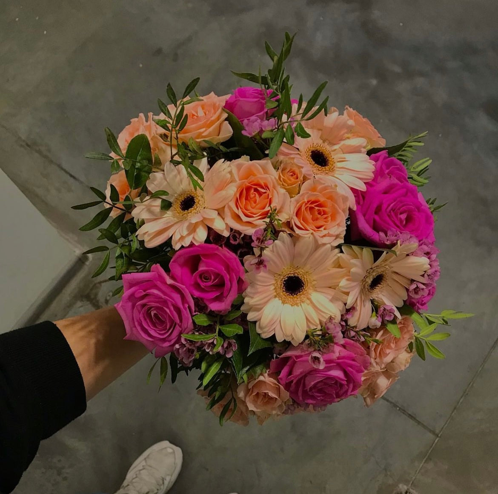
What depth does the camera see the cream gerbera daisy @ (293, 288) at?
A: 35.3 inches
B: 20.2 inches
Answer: B
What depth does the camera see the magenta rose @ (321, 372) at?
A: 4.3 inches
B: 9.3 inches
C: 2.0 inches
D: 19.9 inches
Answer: D
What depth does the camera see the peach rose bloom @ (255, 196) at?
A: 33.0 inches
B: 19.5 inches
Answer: B
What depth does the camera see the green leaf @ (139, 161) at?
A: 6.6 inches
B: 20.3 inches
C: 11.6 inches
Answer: B
